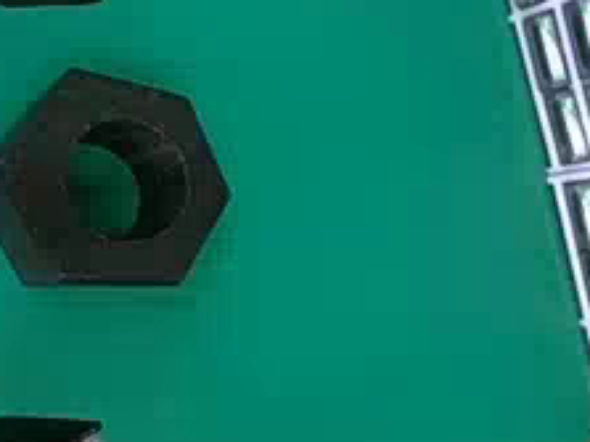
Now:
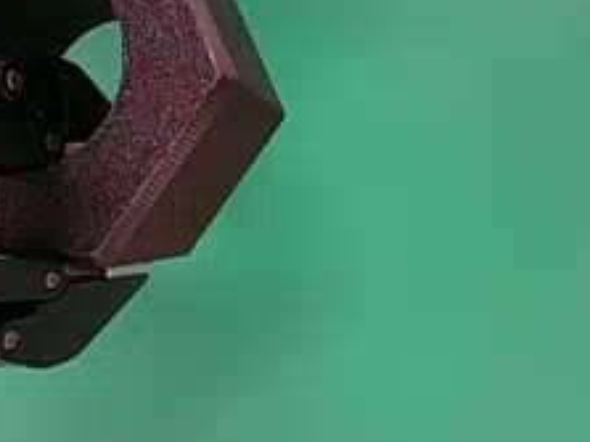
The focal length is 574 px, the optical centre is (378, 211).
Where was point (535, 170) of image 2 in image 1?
[440, 105]
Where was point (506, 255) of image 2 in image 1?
[427, 173]
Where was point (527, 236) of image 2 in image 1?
[440, 157]
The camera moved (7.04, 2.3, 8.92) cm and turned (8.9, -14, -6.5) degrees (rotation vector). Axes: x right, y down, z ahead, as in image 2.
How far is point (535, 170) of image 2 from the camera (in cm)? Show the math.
Match in image 1: (440, 105)
Lens distortion: small
Without the rotation = (440, 105) rotated by (-8.9, 14, 6.5) degrees = (594, 208)
Disparity in x = 594 - 535 = 59 px
Pixels from centre = 594 - 378 = 216 px
Depth = (focal length * move right - pixels from centre * move ahead) / disparity = (574 * 7.04 - 216 * 8.92) / 59 = (4040.96 - 1926.72) / 59 = 2114.24 / 59 = 35.8 cm
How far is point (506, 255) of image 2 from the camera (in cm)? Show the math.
Match in image 1: (427, 173)
Lens distortion: small
Without the rotation = (427, 173) rotated by (-8.9, 14, 6.5) degrees = (574, 277)
Disparity in x = 574 - 506 = 68 px
Pixels from centre = 574 - 378 = 196 px
Depth = (focal length * move right - pixels from centre * move ahead) / disparity = (574 * 7.04 - 196 * 8.92) / 68 = (4040.96 - 1748.32) / 68 = 2292.64 / 68 = 33.7 cm
